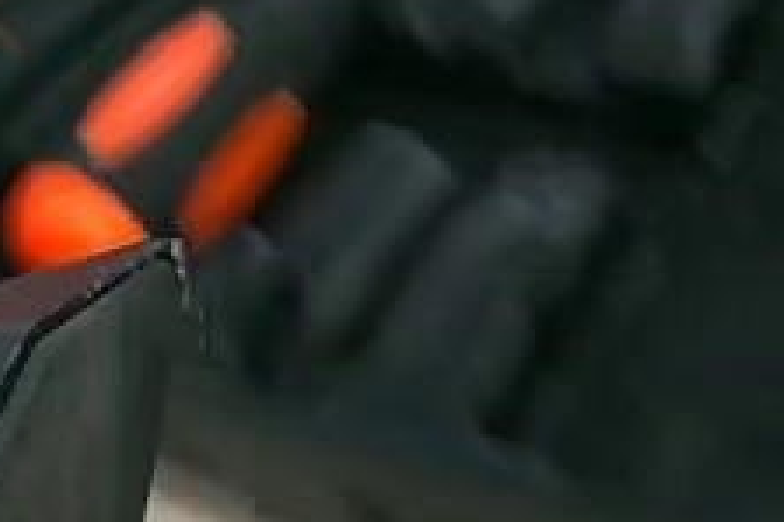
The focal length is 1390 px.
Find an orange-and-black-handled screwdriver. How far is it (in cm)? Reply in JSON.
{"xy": [197, 127], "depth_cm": 19.5}
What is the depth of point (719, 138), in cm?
21.2
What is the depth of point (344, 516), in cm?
15.7
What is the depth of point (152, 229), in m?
0.183
